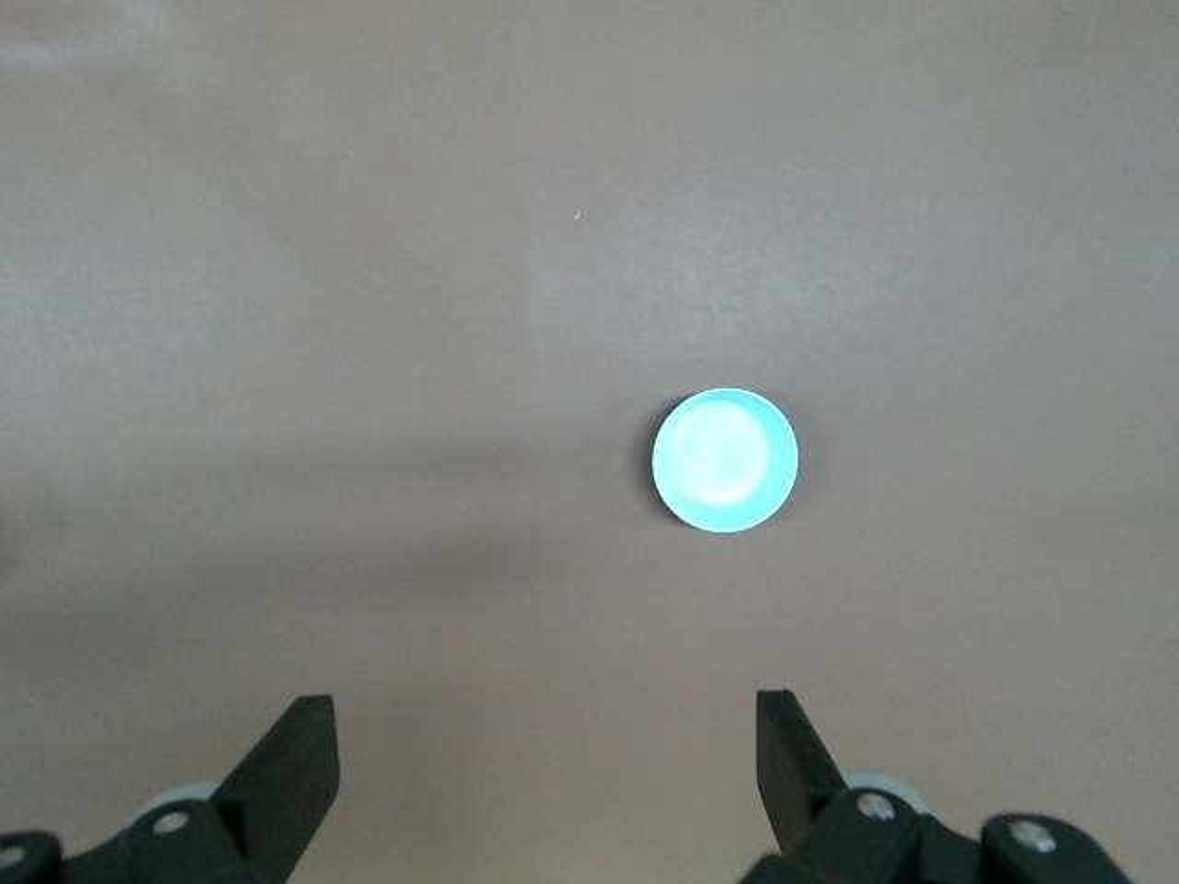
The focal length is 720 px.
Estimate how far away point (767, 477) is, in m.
0.619
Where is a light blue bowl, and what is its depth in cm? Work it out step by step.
Pixel: (726, 446)
Endpoints: (653, 460), (796, 460)
Apparent span = 796 - 653 = 143 px
True span ~ 12.2 cm
Distance from the camera = focal length * true span / apparent span = 720 * 12.2 / 143 = 61.4 cm
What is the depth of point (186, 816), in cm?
10.5
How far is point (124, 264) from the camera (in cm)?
61.8
